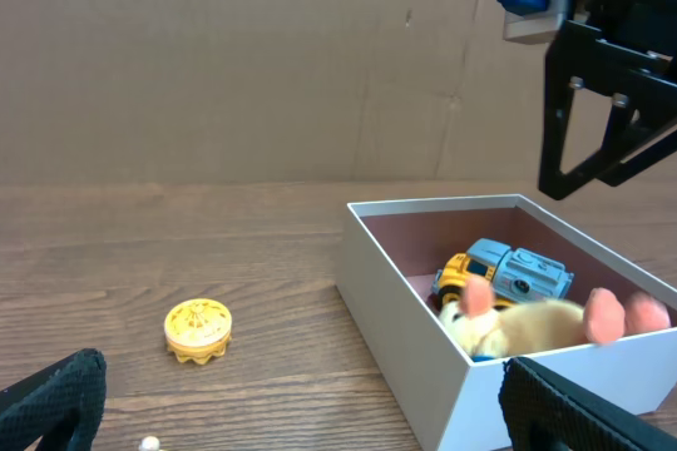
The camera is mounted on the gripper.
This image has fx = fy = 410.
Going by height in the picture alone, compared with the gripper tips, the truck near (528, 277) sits higher.
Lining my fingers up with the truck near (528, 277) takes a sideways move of 182 millimetres right.
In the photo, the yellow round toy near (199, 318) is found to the left of the gripper.
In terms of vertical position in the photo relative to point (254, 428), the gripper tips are further up.
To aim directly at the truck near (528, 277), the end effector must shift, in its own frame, down.
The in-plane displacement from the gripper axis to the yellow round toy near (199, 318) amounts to 82 millimetres left and 132 millimetres down.
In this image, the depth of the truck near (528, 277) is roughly 331 millimetres.
